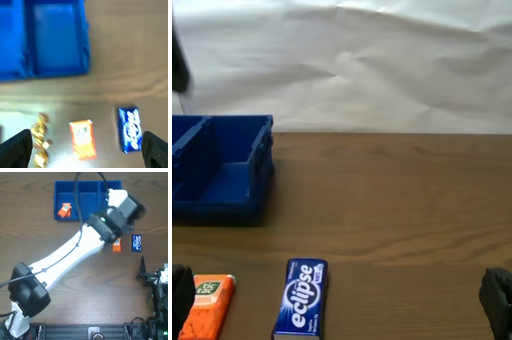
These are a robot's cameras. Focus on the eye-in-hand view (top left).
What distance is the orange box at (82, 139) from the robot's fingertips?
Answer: 188 mm away.
